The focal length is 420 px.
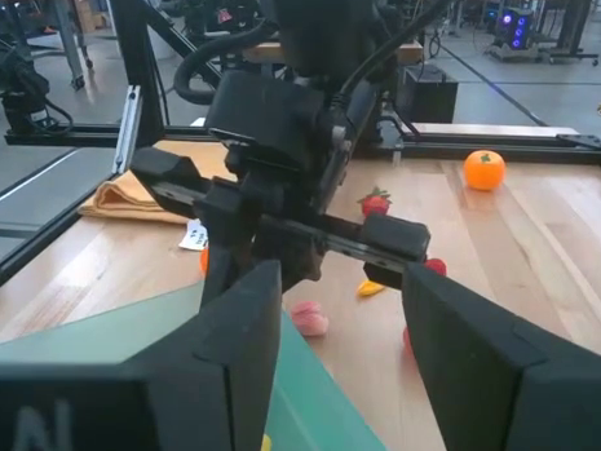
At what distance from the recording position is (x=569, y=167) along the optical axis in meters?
0.63

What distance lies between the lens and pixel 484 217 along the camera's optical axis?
505 mm

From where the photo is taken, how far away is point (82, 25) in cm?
439.8

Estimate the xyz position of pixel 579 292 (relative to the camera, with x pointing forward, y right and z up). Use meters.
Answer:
(0.383, 0.259, -0.062)

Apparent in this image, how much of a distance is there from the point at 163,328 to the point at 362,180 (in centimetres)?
39.1

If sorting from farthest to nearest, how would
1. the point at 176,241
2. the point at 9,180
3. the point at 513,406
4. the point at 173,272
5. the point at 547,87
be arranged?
1. the point at 547,87
2. the point at 9,180
3. the point at 176,241
4. the point at 173,272
5. the point at 513,406

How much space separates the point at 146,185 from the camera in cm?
26.0

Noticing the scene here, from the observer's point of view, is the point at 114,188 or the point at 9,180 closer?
the point at 114,188

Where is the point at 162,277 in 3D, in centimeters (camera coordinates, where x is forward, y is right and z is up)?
(41.2, -13.6, -5.1)

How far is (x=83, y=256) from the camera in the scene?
1.459ft

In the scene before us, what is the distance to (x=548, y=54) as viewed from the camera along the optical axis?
4.95 m

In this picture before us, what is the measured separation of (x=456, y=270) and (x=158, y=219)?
13.25 inches

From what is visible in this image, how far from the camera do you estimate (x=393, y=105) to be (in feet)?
2.26

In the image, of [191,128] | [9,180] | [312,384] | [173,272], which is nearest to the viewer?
[312,384]

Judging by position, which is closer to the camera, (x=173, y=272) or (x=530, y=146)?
(x=173, y=272)

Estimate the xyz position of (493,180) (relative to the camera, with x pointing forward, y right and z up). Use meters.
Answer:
(0.550, 0.256, 0.060)

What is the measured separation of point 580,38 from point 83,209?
6438 mm

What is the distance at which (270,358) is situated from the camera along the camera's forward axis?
0.303 ft

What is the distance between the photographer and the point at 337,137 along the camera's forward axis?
0.658 feet

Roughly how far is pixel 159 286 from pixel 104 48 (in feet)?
17.29

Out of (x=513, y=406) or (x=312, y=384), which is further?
(x=312, y=384)

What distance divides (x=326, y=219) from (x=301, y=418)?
0.11m

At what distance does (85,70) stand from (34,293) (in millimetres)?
4541
